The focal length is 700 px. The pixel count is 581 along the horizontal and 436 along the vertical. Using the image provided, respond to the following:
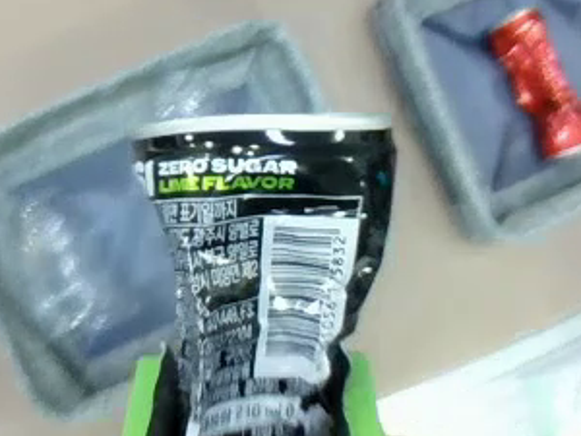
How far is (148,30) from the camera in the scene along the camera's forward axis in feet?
1.878

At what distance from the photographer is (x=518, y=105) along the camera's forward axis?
0.595 meters

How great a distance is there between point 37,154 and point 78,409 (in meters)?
0.212

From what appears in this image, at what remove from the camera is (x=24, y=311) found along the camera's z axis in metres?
0.531

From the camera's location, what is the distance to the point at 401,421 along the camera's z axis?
748 mm

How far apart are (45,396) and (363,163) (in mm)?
450

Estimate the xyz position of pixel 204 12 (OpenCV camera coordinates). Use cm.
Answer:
(-7.1, -17.5, 57.6)

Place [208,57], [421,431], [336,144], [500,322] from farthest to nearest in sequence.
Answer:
[421,431]
[500,322]
[208,57]
[336,144]

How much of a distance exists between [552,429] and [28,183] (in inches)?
24.37

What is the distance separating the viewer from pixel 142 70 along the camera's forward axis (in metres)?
0.495

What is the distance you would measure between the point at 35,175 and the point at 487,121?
38.7cm

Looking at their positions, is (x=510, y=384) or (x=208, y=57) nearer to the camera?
(x=208, y=57)

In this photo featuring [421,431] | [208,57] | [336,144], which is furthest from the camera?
[421,431]

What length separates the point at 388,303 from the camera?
59.3cm

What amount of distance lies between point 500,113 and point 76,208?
372 mm

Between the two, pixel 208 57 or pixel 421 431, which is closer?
pixel 208 57

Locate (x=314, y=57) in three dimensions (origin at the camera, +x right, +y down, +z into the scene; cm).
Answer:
(2.2, -13.6, 58.5)

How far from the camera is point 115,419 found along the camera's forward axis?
0.573 meters

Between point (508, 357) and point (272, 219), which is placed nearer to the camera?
point (272, 219)

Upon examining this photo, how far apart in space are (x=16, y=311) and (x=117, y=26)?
0.253m

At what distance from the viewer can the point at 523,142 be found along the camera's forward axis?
59.6 centimetres

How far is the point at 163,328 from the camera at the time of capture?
1.871ft

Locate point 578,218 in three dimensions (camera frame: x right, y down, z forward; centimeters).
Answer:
(26.4, 0.0, 60.9)
